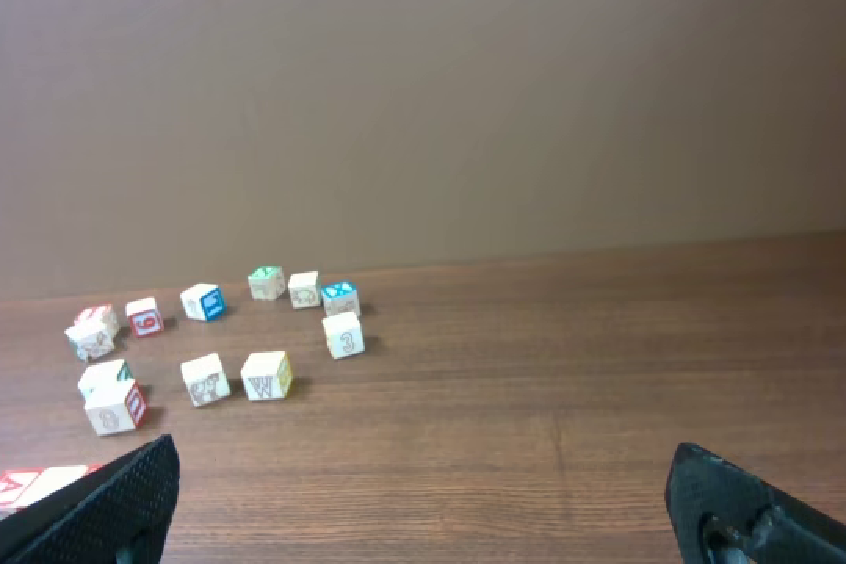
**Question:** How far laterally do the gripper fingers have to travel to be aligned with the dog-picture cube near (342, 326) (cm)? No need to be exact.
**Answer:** The side offset from the fingertips to the dog-picture cube near (342, 326) works out to 8 centimeters left.

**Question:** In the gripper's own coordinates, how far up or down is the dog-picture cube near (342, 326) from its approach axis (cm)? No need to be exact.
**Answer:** The TCP, moving up or down in the gripper's own frame to center on the dog-picture cube near (342, 326), needs to go 16 centimeters down.

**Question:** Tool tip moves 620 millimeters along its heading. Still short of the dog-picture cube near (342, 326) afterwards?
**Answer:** No

